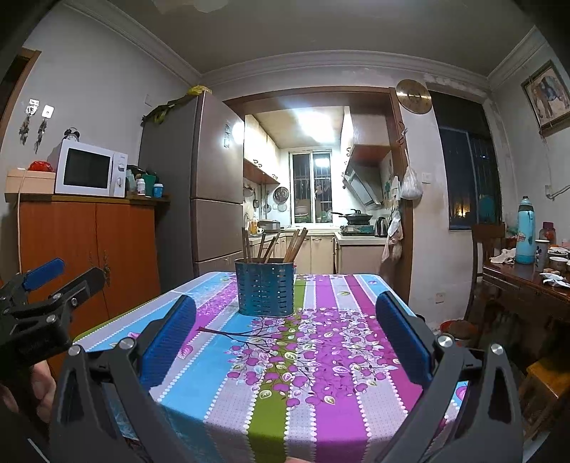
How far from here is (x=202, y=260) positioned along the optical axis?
1156 millimetres

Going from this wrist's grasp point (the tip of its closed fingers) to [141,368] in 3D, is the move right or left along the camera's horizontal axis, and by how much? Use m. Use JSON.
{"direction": "left", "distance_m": 0.056}

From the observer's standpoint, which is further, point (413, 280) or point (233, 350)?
point (413, 280)

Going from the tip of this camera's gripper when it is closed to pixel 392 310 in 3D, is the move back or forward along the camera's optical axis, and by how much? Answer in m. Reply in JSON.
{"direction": "back", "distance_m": 0.034}

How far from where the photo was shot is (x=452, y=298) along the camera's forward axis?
1.446 m

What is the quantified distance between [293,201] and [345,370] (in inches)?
148.83

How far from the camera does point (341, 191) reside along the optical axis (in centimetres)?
371.7

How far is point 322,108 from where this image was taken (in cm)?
232.0

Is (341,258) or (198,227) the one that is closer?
(198,227)

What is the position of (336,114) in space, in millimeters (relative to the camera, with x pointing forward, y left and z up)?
(2442, -640, 1555)

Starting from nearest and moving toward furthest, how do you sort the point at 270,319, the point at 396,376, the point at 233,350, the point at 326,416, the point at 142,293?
the point at 326,416 < the point at 396,376 < the point at 233,350 < the point at 270,319 < the point at 142,293

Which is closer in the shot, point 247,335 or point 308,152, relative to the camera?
point 247,335

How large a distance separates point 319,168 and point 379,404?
3.964 meters

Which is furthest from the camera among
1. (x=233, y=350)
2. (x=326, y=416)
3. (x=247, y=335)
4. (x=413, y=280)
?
(x=413, y=280)

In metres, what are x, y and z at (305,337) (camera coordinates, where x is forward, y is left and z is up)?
(0.422, -0.040, -0.213)

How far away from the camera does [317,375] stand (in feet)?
0.961

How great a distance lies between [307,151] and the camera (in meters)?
3.820

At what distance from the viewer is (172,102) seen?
1154 mm

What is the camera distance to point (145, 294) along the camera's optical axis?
99.6 cm

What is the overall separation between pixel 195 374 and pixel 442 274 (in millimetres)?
1863

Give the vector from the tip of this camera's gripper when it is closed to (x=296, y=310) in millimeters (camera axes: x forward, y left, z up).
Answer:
(438, -27, -166)

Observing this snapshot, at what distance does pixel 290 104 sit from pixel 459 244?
197.7 cm

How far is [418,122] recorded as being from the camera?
1419 millimetres

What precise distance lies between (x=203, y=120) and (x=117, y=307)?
44.27 inches

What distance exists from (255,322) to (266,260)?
16.5 cm

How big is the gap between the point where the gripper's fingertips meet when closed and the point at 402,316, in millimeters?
68

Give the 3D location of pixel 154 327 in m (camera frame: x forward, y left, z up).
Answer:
(0.079, 0.059, -0.041)
